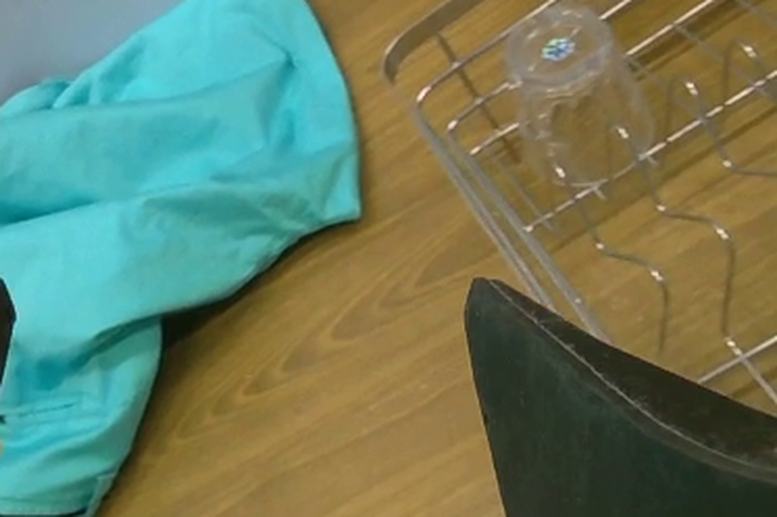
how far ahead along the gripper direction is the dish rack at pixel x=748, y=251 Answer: 14.3 cm
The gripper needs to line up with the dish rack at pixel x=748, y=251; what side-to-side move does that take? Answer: Right by 23.1 cm
